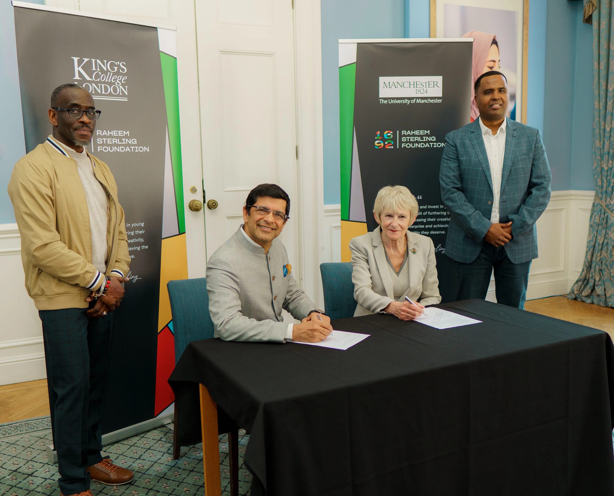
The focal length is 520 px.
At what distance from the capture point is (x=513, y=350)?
1624 mm

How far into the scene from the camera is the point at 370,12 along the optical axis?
397 cm

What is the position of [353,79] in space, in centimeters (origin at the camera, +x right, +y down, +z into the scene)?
(30, -108, 334)

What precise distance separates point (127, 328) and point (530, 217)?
7.25 ft

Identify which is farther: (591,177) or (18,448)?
(591,177)

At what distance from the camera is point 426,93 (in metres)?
3.42

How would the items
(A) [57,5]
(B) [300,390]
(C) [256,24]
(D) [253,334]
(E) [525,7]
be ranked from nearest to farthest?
(B) [300,390] < (D) [253,334] < (A) [57,5] < (C) [256,24] < (E) [525,7]

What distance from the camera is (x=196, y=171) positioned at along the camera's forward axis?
3.39 m

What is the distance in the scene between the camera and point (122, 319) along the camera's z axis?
8.13 ft

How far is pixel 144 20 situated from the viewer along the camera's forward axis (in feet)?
8.93

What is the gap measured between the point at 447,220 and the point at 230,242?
2.05 metres

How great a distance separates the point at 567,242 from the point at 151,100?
4.37 meters

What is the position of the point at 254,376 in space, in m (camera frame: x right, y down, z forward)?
(-0.14, 0.36, 1.43)

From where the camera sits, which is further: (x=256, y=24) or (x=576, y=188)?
(x=576, y=188)

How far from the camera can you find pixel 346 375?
1.42 meters

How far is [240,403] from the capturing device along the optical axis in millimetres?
1374

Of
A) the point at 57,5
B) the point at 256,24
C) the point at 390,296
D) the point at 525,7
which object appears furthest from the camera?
the point at 525,7

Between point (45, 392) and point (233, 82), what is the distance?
231 cm

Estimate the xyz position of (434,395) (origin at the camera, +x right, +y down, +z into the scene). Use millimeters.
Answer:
(363, 422, 1481)

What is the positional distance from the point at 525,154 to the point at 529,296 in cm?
253

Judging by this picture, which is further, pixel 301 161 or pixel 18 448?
pixel 301 161

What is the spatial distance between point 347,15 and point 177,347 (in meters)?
2.86

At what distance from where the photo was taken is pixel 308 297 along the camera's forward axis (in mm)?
2227
